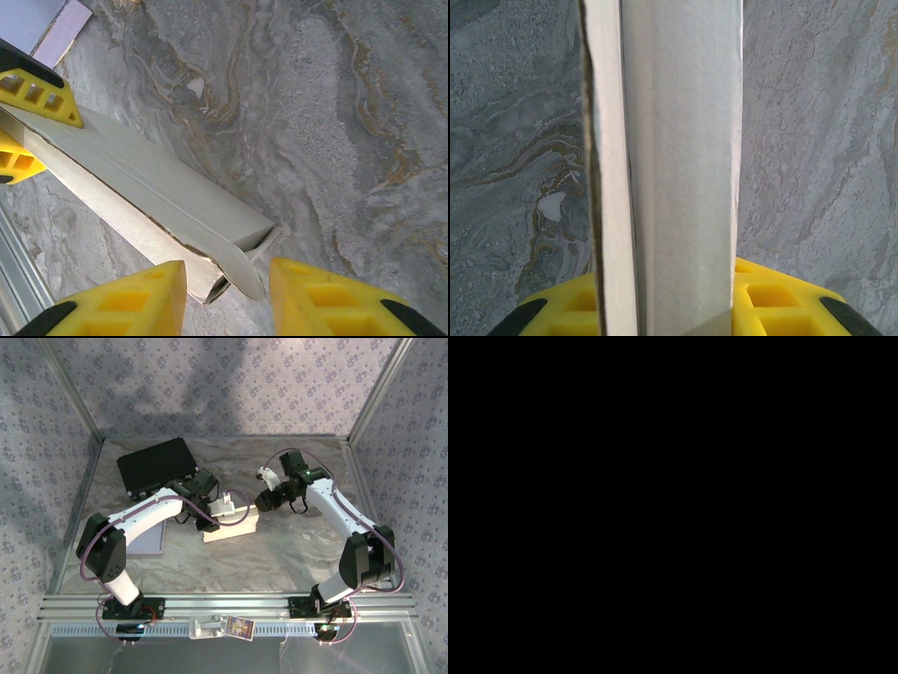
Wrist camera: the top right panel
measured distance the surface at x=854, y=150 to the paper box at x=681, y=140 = 188 mm.
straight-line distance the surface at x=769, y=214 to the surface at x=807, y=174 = 39 mm.
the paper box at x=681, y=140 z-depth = 54 mm.
